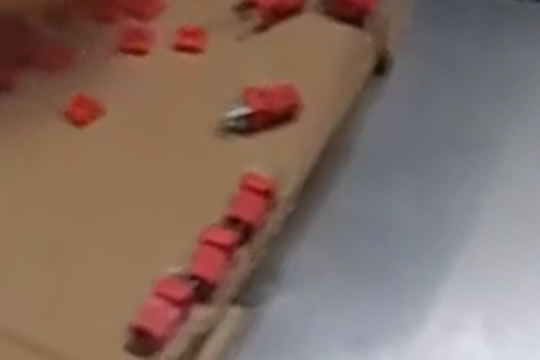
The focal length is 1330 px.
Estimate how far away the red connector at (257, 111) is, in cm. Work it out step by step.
Opposite edges: (222, 118), (301, 104)
True span ≈ 3.3 cm
Span in the image = √((301 - 222)² + (118 - 104)²) = 80 px
Distance = focal length · true span / span in the image = 1330 · 3.3 / 80 = 54.9 cm
